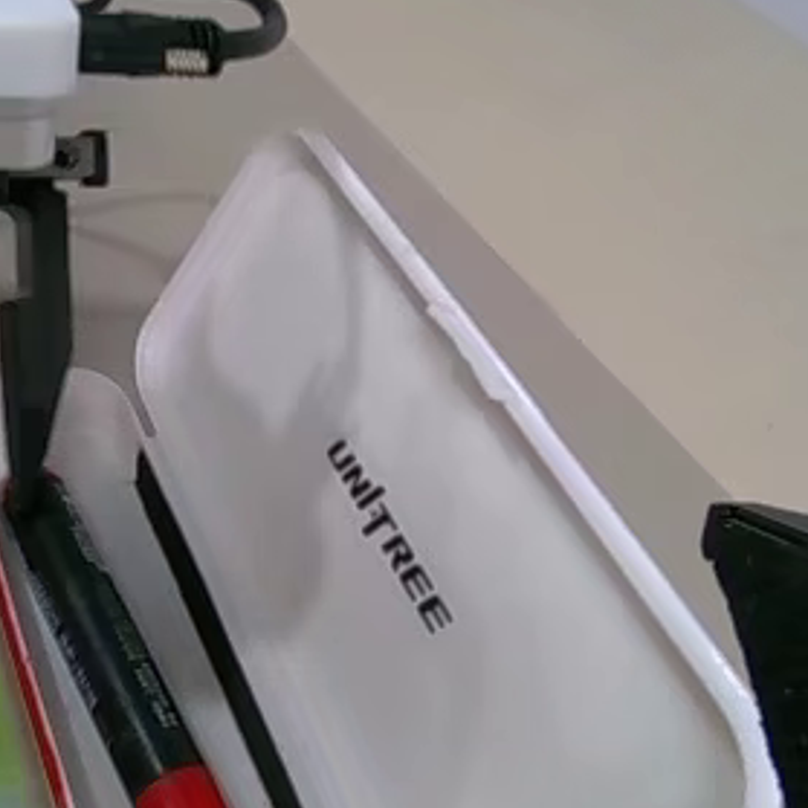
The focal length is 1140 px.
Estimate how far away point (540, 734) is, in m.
0.211
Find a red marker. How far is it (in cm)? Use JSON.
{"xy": [178, 800], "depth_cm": 23.9}
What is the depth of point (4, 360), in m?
0.279
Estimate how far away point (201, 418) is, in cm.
30.3
